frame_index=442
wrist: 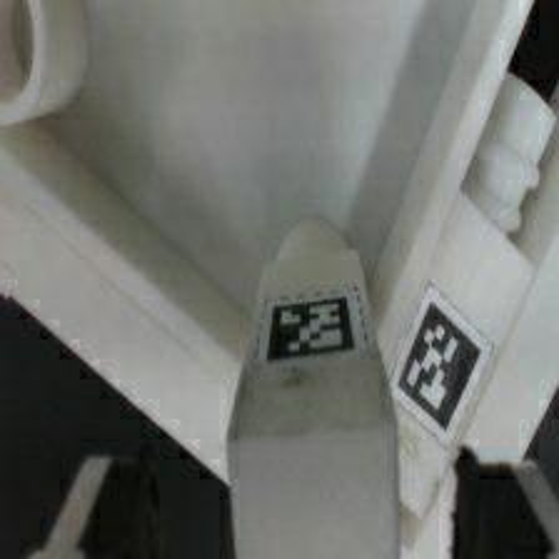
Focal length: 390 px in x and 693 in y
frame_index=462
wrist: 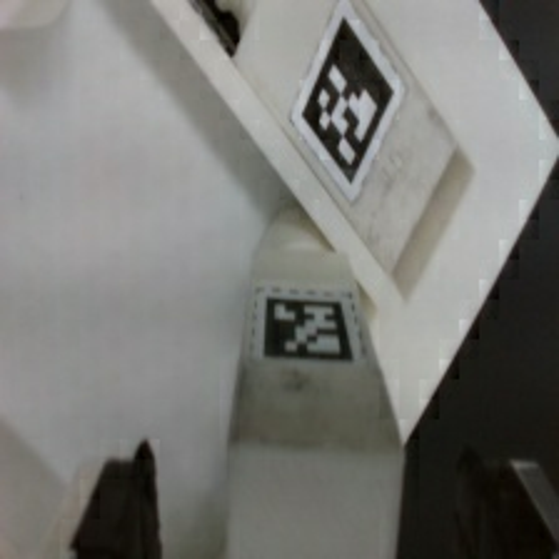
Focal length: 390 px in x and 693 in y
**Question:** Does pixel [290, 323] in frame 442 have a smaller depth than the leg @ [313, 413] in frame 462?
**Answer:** no

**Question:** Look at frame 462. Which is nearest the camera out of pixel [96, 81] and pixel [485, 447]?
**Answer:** pixel [96, 81]

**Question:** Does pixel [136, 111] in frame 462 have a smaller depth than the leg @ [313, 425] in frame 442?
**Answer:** no

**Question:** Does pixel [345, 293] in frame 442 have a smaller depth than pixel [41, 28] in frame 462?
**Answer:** yes

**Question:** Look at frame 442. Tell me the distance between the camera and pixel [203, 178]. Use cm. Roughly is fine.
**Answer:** around 15 cm

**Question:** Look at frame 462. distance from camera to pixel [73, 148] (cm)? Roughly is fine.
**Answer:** around 15 cm

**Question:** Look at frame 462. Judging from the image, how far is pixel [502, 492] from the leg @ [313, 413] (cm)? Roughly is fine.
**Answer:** around 4 cm

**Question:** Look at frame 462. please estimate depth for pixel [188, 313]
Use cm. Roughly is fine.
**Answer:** around 16 cm

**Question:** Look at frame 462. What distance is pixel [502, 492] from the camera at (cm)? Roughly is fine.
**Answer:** around 8 cm

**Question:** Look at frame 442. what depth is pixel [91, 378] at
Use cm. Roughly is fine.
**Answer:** around 17 cm

